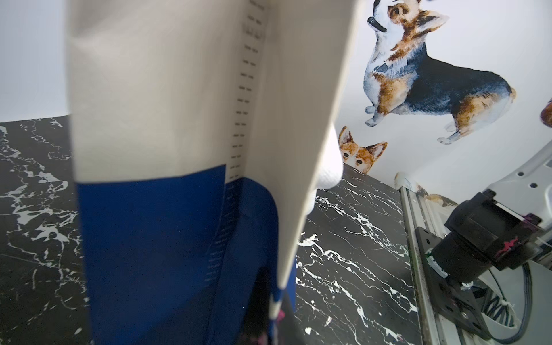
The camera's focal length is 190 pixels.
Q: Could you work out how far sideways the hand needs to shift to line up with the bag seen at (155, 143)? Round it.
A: left 4 centimeters
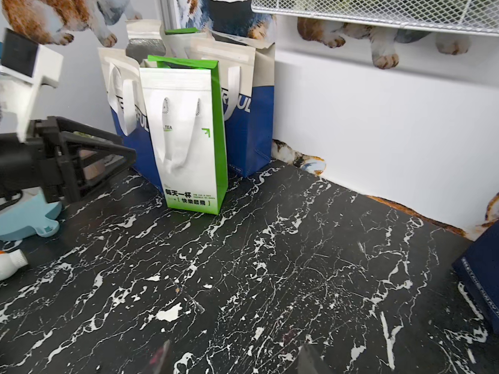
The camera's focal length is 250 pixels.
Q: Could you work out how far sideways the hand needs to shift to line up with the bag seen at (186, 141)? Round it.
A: left 9 centimeters
